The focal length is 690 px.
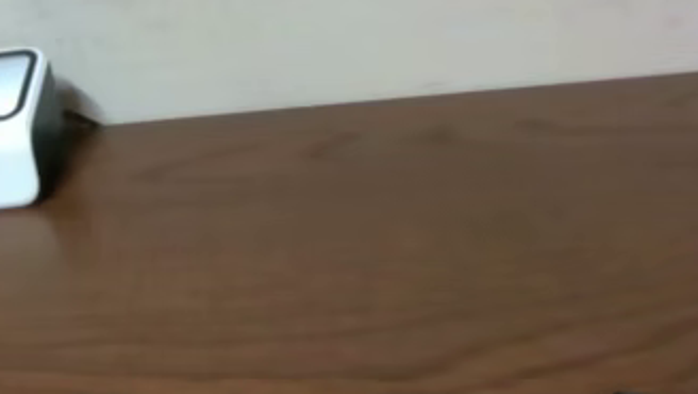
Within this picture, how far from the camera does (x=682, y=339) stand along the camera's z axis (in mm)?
344

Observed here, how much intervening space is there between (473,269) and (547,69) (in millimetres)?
256

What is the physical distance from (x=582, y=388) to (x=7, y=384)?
27.5 cm

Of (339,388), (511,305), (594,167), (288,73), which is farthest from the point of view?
(288,73)

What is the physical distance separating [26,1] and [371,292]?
373 millimetres

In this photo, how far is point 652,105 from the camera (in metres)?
0.554

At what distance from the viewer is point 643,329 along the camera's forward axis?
1.152ft

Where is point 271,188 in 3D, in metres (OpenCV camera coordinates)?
(-0.055, -0.006, 0.480)

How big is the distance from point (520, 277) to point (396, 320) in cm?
7.4

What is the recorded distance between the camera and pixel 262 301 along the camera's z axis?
37.7 centimetres

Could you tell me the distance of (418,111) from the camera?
56.9 cm

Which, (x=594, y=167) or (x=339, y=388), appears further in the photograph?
(x=594, y=167)

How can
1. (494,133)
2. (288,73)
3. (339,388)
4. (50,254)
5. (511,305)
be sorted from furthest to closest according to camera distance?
(288,73), (494,133), (50,254), (511,305), (339,388)

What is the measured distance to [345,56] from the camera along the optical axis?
1.871 feet

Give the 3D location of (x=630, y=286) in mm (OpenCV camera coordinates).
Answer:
(141, 46, 378)

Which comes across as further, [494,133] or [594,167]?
[494,133]

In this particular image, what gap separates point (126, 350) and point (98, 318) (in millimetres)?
33

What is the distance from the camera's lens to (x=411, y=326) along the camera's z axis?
35.7 centimetres

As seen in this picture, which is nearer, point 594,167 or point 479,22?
point 594,167

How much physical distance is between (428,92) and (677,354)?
311mm

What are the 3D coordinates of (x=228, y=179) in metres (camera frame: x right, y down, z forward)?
(-0.087, -0.012, 0.493)

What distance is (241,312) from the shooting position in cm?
37.0

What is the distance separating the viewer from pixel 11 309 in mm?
378
